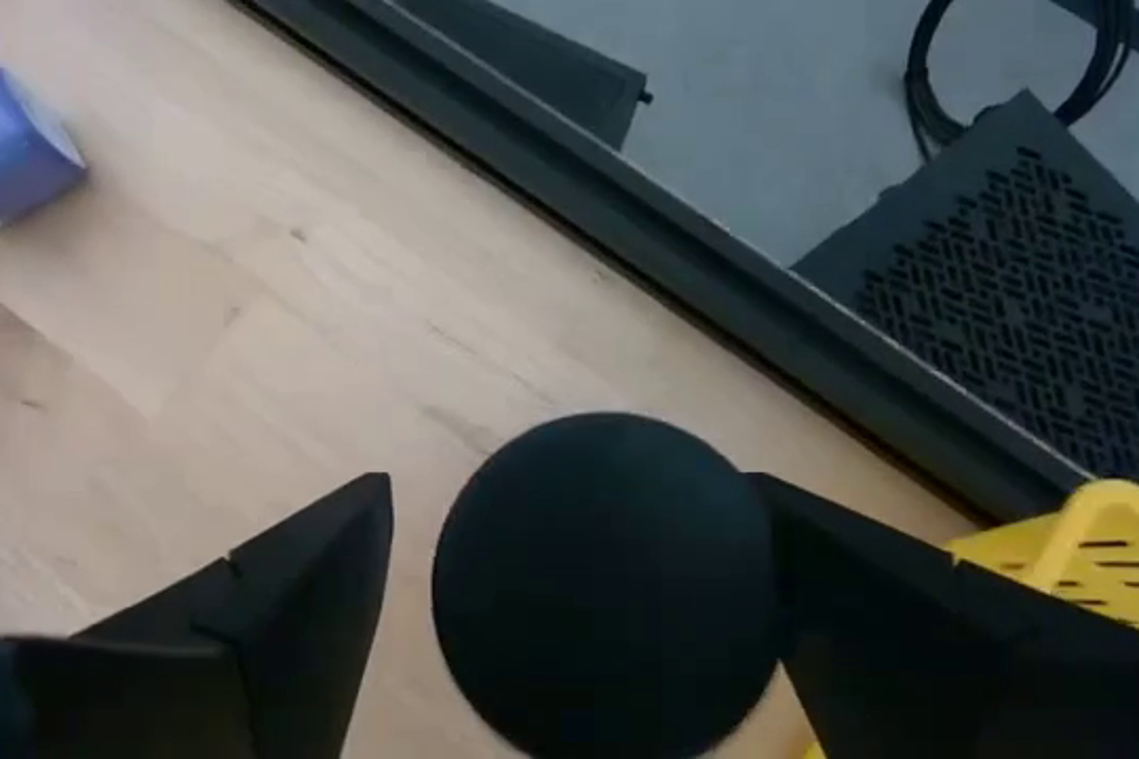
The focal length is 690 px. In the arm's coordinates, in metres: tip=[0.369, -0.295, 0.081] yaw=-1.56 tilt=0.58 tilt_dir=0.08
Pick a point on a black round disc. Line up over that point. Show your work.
Black round disc: pixel (604, 576)
Spot straight below the gripper: (562, 504)
Error right in the image ≈ 0.004 m
Error up in the image ≈ -0.009 m
Image right, in the arm's axes = (cos(yaw), sin(yaw)) = (cos(-1.56), sin(-1.56)) = (0.011, -1.000)
Image up, in the arm's axes = (-sin(yaw), cos(yaw)) = (1.000, 0.011)
Move = error right · image right + error up · image up = 0.004 · (0.011, -1.000) + (-0.009) · (1.000, 0.011) = (-0.009, -0.004) m
Target = tip + move = (0.369, -0.295) + (-0.009, -0.004) = (0.360, -0.299) m
Length of the move = √((-0.009)² + (-0.004)²) = 0.010 m
Lined up already (within 0.02 m)? 0.010 < 0.02, so yes
